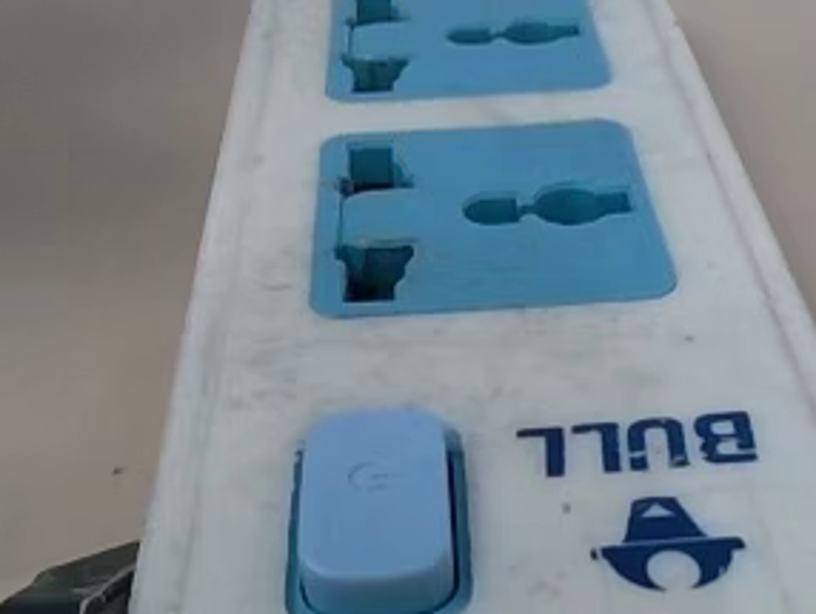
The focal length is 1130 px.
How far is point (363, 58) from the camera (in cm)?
13.5
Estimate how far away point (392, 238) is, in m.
0.106
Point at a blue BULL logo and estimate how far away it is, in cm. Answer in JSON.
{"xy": [657, 529], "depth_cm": 7.8}
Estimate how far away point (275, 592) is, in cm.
7.5
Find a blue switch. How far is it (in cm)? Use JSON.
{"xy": [372, 515], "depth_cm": 7.6}
